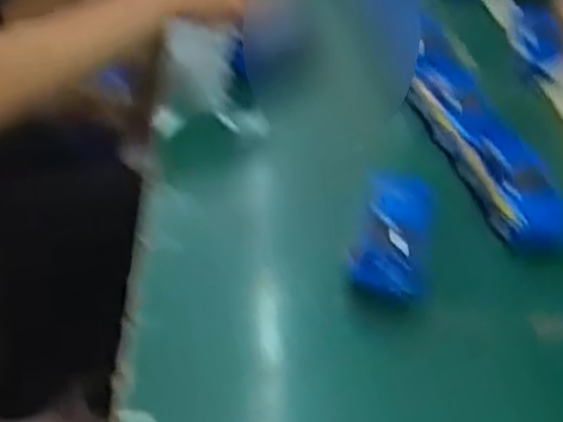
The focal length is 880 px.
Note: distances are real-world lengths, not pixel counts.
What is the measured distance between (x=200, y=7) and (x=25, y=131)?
21.2cm

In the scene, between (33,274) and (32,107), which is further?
(33,274)

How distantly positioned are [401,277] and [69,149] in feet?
1.464

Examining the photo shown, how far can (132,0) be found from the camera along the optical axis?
2.434 ft

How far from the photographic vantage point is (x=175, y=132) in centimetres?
76.5

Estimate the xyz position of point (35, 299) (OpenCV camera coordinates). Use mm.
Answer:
(-287, 104, 1024)

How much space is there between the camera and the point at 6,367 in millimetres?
1079

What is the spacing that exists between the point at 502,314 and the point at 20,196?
50.8 cm

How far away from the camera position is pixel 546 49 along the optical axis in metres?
0.953

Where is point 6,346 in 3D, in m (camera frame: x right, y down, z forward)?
(-0.333, 0.164, 1.061)

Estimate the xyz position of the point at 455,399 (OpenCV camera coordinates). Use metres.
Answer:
(0.156, 0.170, 0.796)

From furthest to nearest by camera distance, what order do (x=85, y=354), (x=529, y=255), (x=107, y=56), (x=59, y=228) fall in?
(x=85, y=354) > (x=59, y=228) > (x=107, y=56) > (x=529, y=255)

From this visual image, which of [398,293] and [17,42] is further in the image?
[17,42]

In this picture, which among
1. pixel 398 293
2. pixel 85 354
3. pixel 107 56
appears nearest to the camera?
pixel 398 293

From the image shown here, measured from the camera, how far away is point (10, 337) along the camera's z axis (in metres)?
1.054

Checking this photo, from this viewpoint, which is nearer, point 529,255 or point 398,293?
point 398,293

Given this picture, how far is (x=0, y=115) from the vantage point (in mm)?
825

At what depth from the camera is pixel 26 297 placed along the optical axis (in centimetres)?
102.0

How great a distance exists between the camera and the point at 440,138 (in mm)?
765

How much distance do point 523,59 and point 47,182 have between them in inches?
19.97

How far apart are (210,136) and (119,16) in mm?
133

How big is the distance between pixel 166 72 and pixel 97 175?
0.130 m

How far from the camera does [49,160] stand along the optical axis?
0.892m
